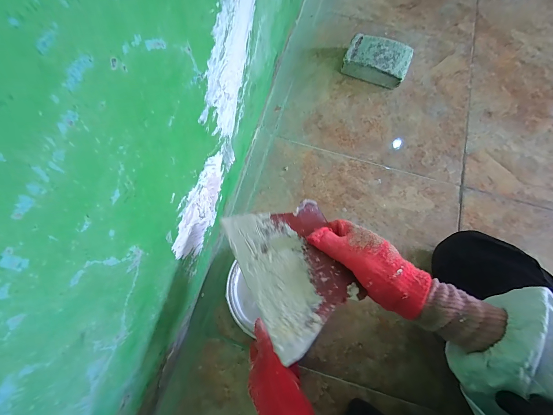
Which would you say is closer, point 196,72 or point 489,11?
point 196,72

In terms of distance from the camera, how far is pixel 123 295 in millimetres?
234

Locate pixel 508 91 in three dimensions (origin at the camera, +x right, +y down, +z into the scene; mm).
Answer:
(539, -271, 630)

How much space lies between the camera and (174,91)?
8.96 inches

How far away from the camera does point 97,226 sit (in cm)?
18.1

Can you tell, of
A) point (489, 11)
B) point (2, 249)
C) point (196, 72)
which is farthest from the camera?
point (489, 11)

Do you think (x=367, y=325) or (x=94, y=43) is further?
(x=367, y=325)

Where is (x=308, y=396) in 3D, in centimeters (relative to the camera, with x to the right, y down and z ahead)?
(5.1, 29.6, 42.6)

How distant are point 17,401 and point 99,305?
63 millimetres

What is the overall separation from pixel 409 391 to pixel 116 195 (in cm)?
50.5

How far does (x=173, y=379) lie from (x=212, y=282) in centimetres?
15.6

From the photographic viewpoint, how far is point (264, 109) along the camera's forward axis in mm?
599

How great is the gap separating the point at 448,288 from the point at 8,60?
37.6 cm

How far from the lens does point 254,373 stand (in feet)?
1.27

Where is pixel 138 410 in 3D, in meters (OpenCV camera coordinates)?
(-0.172, 0.252, 0.337)

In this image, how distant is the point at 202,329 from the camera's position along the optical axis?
0.45m

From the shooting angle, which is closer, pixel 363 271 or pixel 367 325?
pixel 363 271

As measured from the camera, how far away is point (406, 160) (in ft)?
1.87

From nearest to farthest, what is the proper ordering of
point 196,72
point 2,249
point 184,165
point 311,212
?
point 2,249 → point 196,72 → point 184,165 → point 311,212

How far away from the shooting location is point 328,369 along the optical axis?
1.445ft

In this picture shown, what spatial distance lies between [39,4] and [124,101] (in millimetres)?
65

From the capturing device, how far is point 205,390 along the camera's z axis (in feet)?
1.39

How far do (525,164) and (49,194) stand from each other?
78.9 cm
